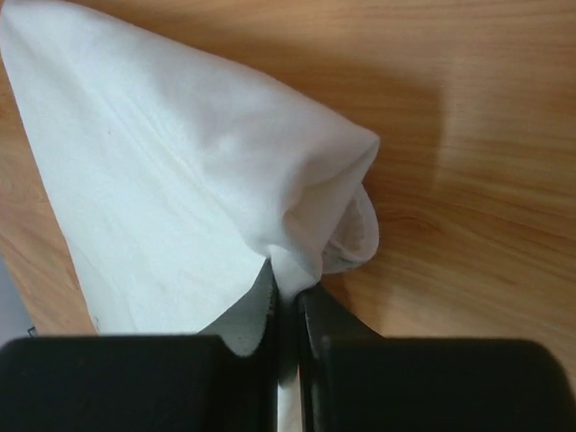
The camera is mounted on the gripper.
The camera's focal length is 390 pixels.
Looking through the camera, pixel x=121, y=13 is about 17.6 centimetres away.
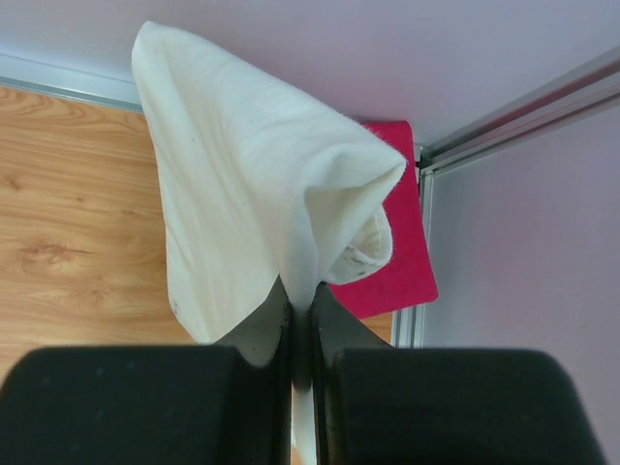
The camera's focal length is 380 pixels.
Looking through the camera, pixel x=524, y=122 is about 34.8 centimetres away.
